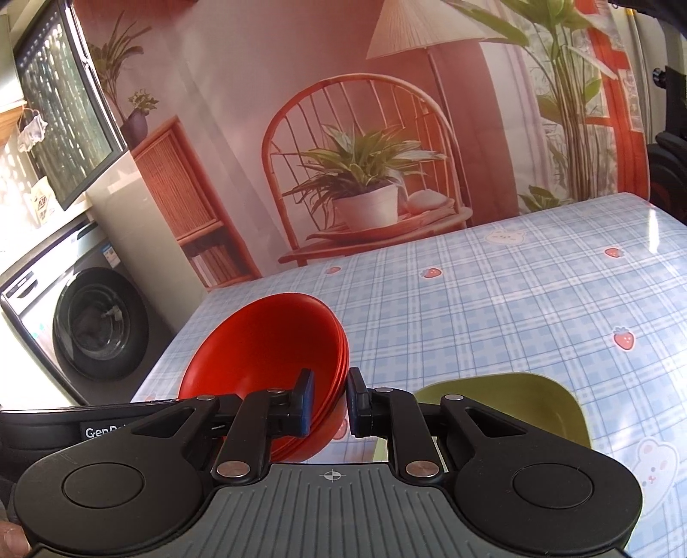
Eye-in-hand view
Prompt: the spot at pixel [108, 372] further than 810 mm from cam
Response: Yes

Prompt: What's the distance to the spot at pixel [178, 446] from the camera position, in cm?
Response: It's roughly 6.1 cm from the lens.

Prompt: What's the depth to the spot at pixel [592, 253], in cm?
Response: The camera is 31.9 cm from the spot at pixel [592, 253].

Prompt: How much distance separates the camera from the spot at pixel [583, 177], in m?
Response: Looks like 0.516 m.

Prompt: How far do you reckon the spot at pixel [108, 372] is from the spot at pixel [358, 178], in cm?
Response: Somewhere around 121.9 cm.

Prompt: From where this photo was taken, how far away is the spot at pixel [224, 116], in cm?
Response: Estimated at 59.8 cm.

